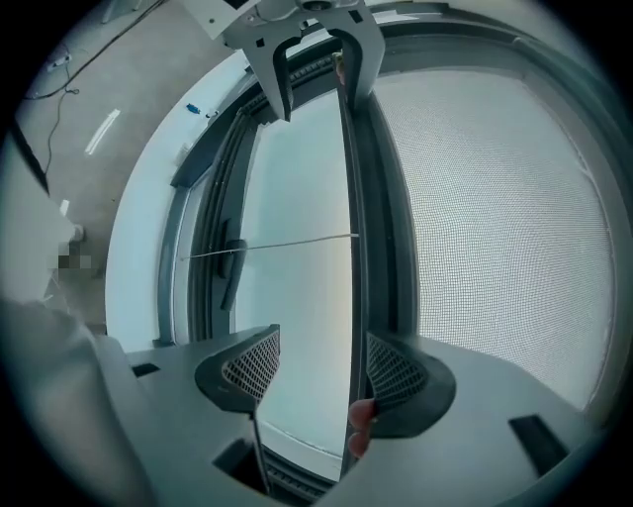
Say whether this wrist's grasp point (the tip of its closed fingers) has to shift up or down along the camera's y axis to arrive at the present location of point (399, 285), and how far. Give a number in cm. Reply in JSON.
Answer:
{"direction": "up", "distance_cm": 3.2}

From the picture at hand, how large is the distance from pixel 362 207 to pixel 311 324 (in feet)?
0.52

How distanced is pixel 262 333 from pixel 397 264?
0.10 metres

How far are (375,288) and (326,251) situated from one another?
10.6 centimetres

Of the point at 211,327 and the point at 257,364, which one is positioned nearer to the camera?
the point at 257,364

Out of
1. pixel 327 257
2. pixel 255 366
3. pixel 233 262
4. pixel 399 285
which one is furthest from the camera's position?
pixel 233 262

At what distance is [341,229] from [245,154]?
318 mm

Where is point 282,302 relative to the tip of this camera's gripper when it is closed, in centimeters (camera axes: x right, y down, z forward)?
(-4.9, 1.9, 10.5)

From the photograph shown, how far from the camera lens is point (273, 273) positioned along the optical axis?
8.94 inches

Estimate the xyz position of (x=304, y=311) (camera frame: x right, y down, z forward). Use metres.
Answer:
(-0.022, 0.078, 0.195)

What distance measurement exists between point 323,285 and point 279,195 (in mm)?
179

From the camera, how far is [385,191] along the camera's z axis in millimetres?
103

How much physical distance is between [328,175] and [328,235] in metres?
0.10

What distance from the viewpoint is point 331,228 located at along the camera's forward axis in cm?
19.8

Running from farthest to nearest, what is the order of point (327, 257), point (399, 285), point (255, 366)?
point (327, 257)
point (399, 285)
point (255, 366)

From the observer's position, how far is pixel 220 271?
0.24 m

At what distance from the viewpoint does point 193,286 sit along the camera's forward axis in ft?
0.70

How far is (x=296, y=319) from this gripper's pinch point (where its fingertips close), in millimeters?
103

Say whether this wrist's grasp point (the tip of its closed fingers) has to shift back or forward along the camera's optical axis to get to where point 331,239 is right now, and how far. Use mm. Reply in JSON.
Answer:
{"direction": "forward", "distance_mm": 88}

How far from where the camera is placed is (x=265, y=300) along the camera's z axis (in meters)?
0.23

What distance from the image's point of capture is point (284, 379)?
192 mm

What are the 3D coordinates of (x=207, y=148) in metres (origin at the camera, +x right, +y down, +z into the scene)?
(-0.444, -0.418, 0.429)

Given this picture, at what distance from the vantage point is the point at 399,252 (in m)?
0.10

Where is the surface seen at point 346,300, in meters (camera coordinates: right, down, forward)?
(0.032, 0.056, 0.174)

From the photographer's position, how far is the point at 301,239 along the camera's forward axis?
0.22 meters

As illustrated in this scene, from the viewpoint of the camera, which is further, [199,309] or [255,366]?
[199,309]

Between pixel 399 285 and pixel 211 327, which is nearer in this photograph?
pixel 399 285
